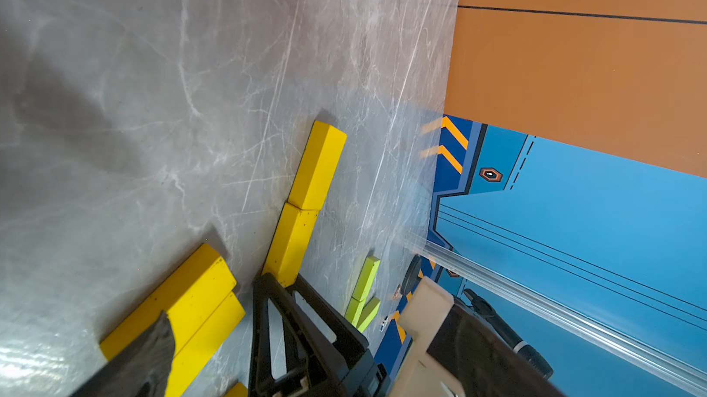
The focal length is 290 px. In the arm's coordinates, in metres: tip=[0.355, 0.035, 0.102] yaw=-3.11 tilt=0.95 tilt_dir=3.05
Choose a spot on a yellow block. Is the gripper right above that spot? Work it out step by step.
Yellow block: at (323, 150)
Spot straight below the gripper: (170, 221)
Error right in the picture ≈ 0.107 m
Error up in the picture ≈ -0.007 m, after correcting for the viewing angle (in raw pixels, the point is above the landing spot)
Picture right, in the arm's axes = (cos(yaw), sin(yaw)) = (cos(-3.11), sin(-3.11)) = (-1.000, -0.032)
Picture up, in the arm's axes = (-sin(yaw), cos(yaw)) = (0.032, -1.000)
Move = error right × picture right + error up × picture up = 0.107 × (-1.000, -0.032) + (-0.007) × (0.032, -1.000) = (-0.107, 0.004) m
Target = tip + move = (0.355, 0.035) + (-0.107, 0.004) = (0.248, 0.039) m
Length of the move = √((-0.107)² + 0.004²) = 0.107 m
Lined up (within 0.02 m)? 0.107 ≥ 0.02, so no
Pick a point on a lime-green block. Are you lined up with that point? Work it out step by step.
Lime-green block: at (372, 263)
Spot straight below the gripper: (170, 221)
Error right in the picture ≈ 0.240 m
Error up in the picture ≈ -0.250 m
Picture right, in the arm's axes = (cos(yaw), sin(yaw)) = (cos(-3.11), sin(-3.11)) = (-1.000, -0.032)
Picture up, in the arm's axes = (-sin(yaw), cos(yaw)) = (0.032, -1.000)
Move = error right × picture right + error up × picture up = 0.240 × (-1.000, -0.032) + (-0.250) × (0.032, -1.000) = (-0.248, 0.242) m
Target = tip + move = (0.355, 0.035) + (-0.248, 0.242) = (0.107, 0.277) m
Length of the move = √((-0.248)² + 0.242²) = 0.347 m
Lined up (within 0.02 m)? 0.347 ≥ 0.02, so no
